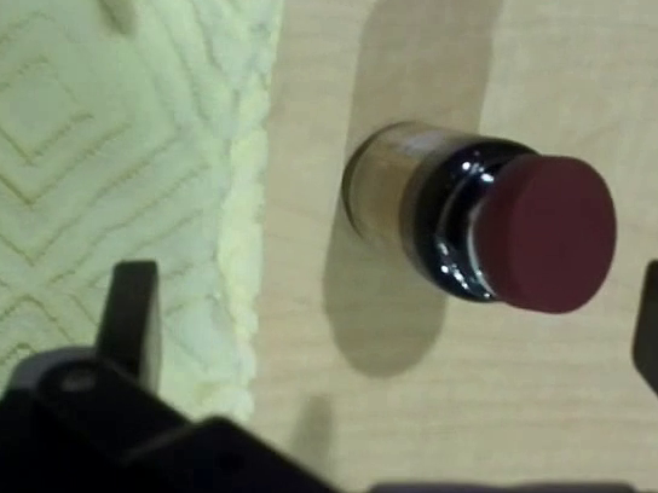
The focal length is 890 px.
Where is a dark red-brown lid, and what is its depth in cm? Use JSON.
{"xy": [547, 227], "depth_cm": 21.7}
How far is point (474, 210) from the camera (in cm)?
22.5
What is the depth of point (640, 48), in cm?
31.9
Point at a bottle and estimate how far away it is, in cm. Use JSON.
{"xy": [492, 212], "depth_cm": 22.0}
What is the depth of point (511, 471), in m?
0.34
